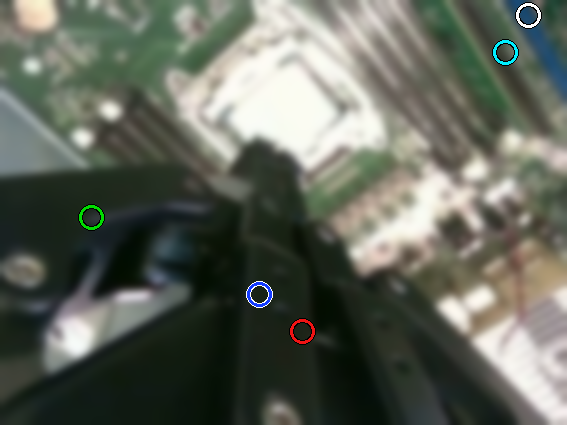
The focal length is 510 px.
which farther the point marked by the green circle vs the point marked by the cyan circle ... the point marked by the cyan circle
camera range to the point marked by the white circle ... 23.8 cm
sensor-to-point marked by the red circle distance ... 8.2 cm
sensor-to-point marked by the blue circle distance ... 8.5 cm
